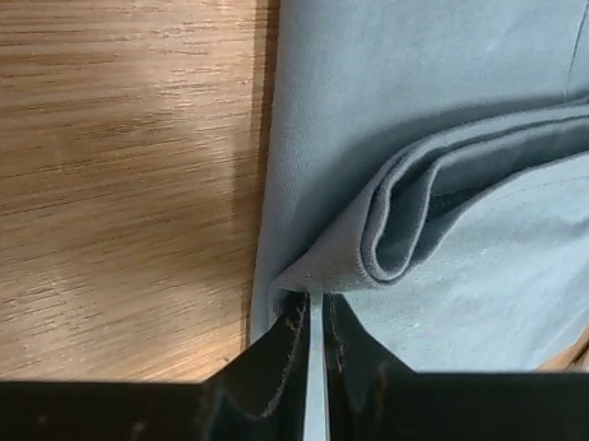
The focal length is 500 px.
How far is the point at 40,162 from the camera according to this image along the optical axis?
89mm

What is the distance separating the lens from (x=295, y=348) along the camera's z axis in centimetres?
9.7

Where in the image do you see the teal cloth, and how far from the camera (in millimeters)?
(481, 56), 131 millimeters

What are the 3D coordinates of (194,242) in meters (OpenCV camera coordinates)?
(-0.023, 0.005, 0.119)

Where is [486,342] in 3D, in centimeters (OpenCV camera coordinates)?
(9.1, 5.8, 23.0)

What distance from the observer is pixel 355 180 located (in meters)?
0.130

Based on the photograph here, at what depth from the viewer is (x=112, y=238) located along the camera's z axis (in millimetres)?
107

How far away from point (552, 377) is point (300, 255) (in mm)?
103

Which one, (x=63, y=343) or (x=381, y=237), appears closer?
(x=63, y=343)

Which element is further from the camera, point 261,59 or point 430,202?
point 430,202

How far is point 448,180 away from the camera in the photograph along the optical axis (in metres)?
0.147

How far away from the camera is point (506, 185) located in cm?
15.7

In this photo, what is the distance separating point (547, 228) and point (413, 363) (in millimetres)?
76

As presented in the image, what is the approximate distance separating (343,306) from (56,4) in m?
0.087

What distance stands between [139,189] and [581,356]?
1.818 feet

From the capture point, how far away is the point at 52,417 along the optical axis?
3.3 cm

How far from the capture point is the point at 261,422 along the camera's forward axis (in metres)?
0.043

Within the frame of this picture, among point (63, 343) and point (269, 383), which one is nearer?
point (269, 383)
